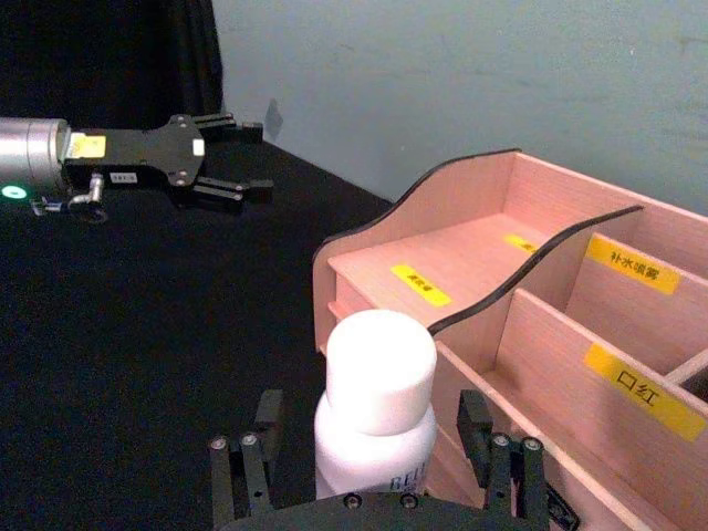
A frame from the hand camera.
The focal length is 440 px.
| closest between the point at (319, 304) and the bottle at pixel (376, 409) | the bottle at pixel (376, 409) |
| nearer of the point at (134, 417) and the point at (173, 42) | the point at (134, 417) |
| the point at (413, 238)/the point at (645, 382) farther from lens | the point at (413, 238) |
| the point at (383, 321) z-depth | 0.145 meters |
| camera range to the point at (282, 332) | 0.364 meters |
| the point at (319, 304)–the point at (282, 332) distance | 0.063 meters |
